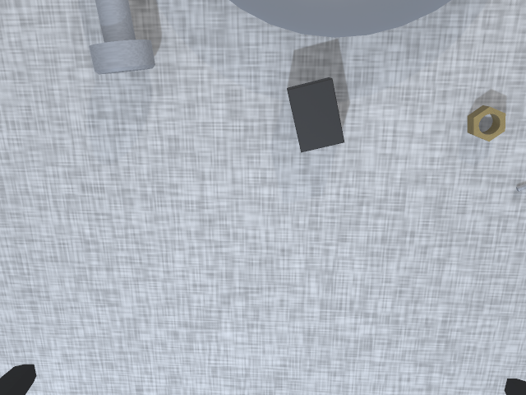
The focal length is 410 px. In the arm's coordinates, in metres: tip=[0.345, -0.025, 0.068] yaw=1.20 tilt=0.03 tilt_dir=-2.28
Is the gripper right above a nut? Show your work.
Nut: at (495, 127)
Going straight down, the gripper lands at: (280, 186)
Gap right in the picture: about 0.115 m
Gap up in the picture: about 0.038 m
Picture right, in the arm's axes = (cos(yaw), sin(yaw)) = (cos(1.20), sin(1.20)) = (0.362, 0.932)
Picture up, in the arm's axes = (-sin(yaw), cos(yaw)) = (-0.932, 0.362)
Move = gap right * picture right + gap up * picture up = 0.115 * (0.362, 0.932) + 0.038 * (-0.932, 0.362) = (0.006, 0.121) m
Goal = tip + move = (0.345, -0.025) + (0.006, 0.121) = (0.351, 0.096) m
Length of the move = sqrt(0.006^2 + 0.121^2) = 0.121 m
Lined up (within 0.02 m)? 0.121 >= 0.02, so no
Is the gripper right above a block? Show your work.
Block: at (316, 114)
Going straight down, the gripper lands at: (280, 186)
Gap right in the picture: about 0.018 m
Gap up in the picture: about 0.045 m
Picture right, in the arm's axes = (cos(yaw), sin(yaw)) = (cos(1.20), sin(1.20)) = (0.362, 0.932)
Picture up, in the arm's axes = (-sin(yaw), cos(yaw)) = (-0.932, 0.362)
Move = gap right * picture right + gap up * picture up = 0.018 * (0.362, 0.932) + 0.045 * (-0.932, 0.362) = (-0.035, 0.033) m
Goal = tip + move = (0.345, -0.025) + (-0.035, 0.033) = (0.310, 0.008) m
Length of the move = sqrt((-0.035)^2 + 0.033^2) = 0.048 m
Lined up (within 0.02 m)? 0.048 >= 0.02, so no
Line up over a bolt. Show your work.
Bolt: at (119, 41)
Going straight down, the gripper lands at: (280, 186)
Gap right in the picture: about -0.077 m
Gap up in the picture: about 0.077 m
Picture right, in the arm's axes = (cos(yaw), sin(yaw)) = (cos(1.20), sin(1.20)) = (0.362, 0.932)
Picture up, in the arm's axes = (-sin(yaw), cos(yaw)) = (-0.932, 0.362)
Move = gap right * picture right + gap up * picture up = -0.077 * (0.362, 0.932) + 0.077 * (-0.932, 0.362) = (-0.100, -0.044) m
Goal = tip + move = (0.345, -0.025) + (-0.100, -0.044) = (0.245, -0.069) m
Length of the move = sqrt((-0.100)^2 + (-0.044)^2) = 0.109 m
Lined up before the move (within 0.02 m)? 0.109 >= 0.02, so no
